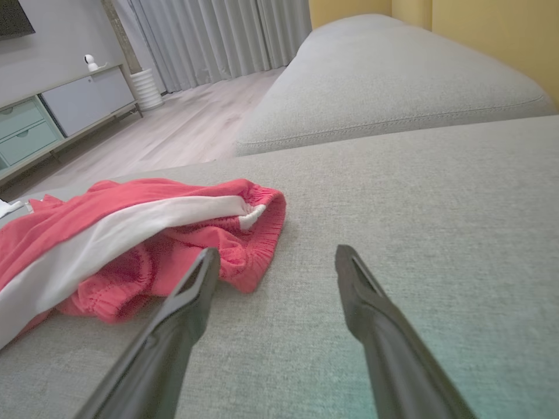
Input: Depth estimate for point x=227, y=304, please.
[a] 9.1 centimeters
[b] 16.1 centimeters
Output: b
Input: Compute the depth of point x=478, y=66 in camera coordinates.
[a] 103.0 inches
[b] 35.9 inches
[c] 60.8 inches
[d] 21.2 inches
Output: d
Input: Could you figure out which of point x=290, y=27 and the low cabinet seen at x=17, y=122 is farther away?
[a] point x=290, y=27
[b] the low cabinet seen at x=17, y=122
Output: a
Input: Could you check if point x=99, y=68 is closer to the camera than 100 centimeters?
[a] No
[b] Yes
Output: a
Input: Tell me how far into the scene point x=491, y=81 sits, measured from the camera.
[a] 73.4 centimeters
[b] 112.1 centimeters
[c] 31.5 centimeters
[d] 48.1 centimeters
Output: d
